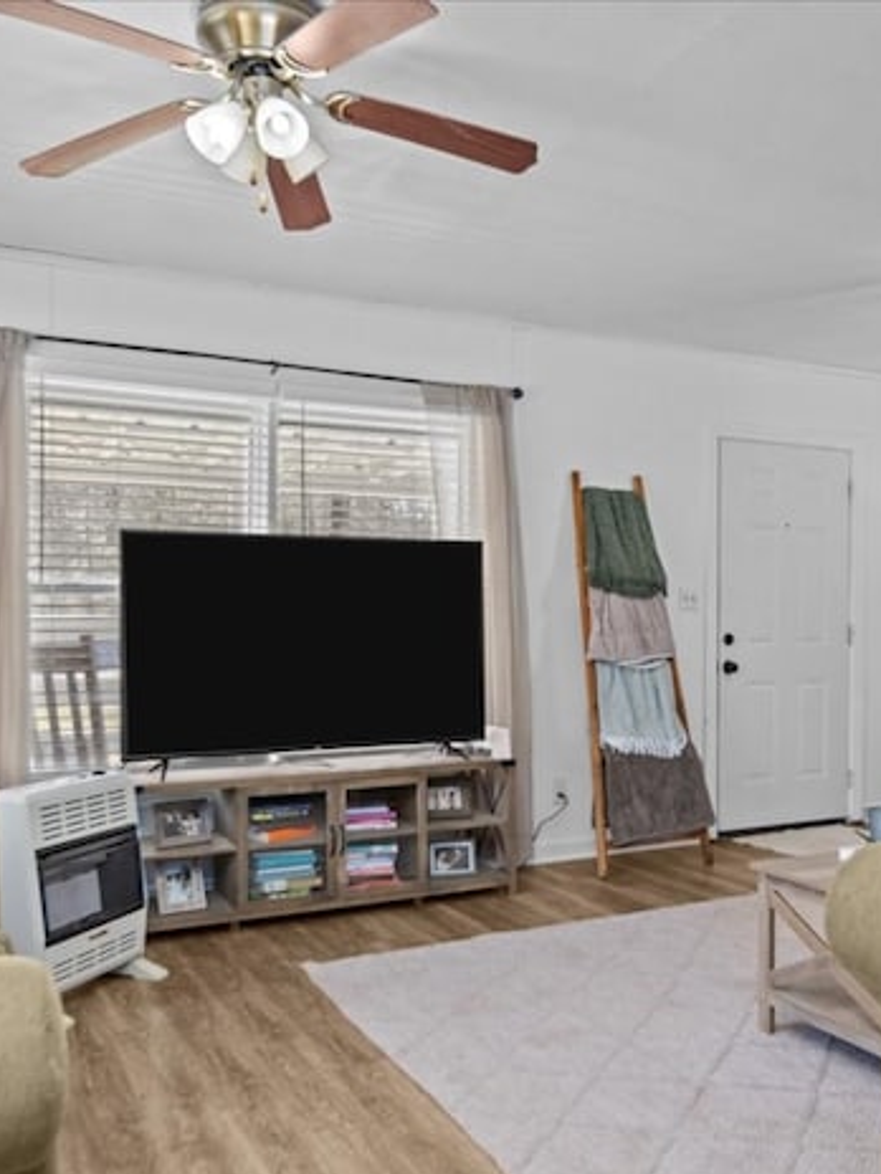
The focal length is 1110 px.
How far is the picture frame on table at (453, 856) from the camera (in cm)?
459.4
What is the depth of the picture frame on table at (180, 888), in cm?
405.9
